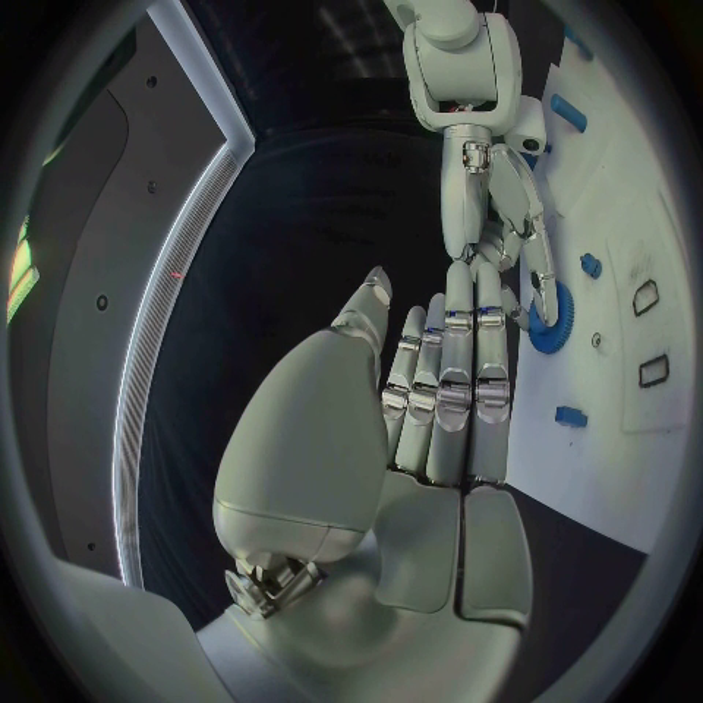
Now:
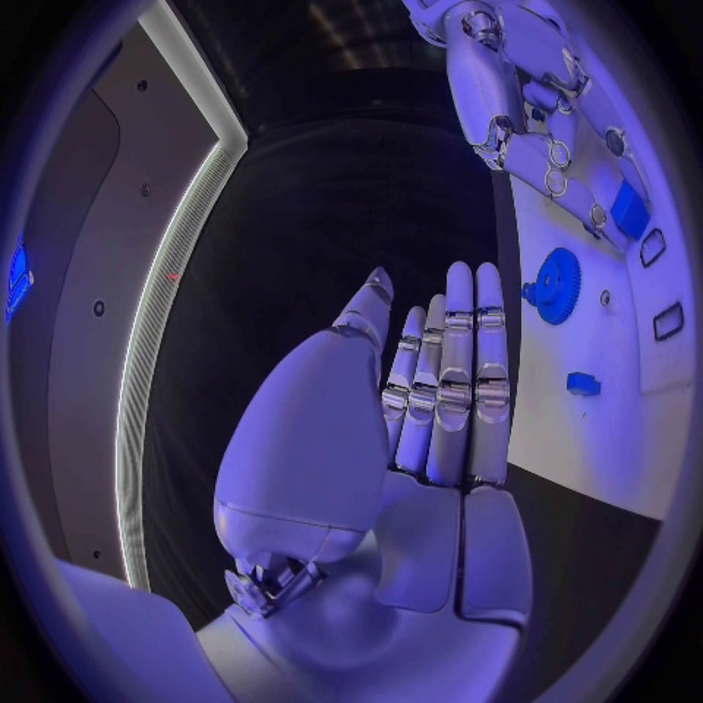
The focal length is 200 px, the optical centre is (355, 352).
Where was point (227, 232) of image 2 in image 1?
[232, 233]
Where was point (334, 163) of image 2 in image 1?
[341, 172]
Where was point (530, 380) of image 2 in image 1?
[523, 404]
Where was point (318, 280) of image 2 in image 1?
[321, 289]
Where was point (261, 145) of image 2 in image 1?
[268, 148]
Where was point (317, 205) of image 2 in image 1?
[322, 214]
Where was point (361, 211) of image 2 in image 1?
[365, 223]
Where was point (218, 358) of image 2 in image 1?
[220, 359]
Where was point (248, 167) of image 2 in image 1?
[254, 170]
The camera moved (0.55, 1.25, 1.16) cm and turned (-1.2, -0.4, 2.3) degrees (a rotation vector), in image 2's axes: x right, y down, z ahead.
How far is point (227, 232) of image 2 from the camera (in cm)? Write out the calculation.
Match in image 1: (232, 233)
Lens distortion: too large to triangulate
Depth by eye: about 85.5 cm
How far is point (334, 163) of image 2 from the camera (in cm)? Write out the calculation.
Match in image 1: (341, 172)
Lens distortion: too large to triangulate
Depth by eye: about 73.4 cm
